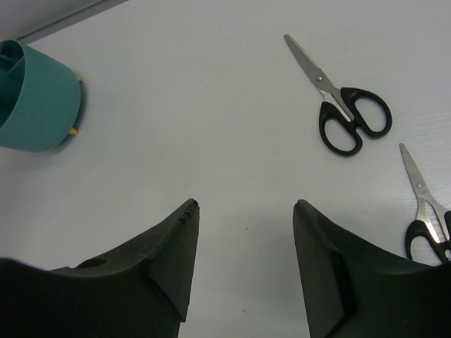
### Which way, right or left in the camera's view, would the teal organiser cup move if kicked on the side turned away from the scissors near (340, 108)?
Right

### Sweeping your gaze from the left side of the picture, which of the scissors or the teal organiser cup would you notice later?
The scissors

